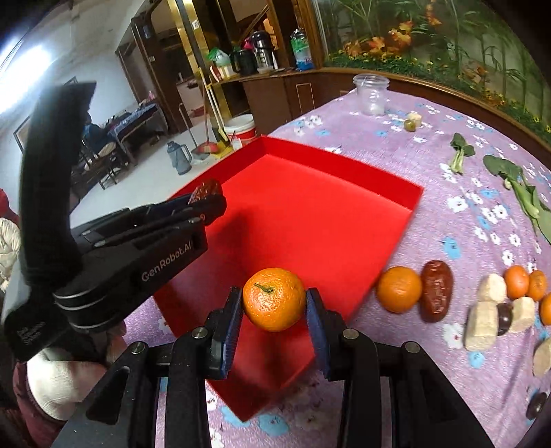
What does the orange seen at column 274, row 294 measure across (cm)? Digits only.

3.3

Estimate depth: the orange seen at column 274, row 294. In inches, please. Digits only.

4.0

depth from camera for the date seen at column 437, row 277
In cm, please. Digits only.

11.7

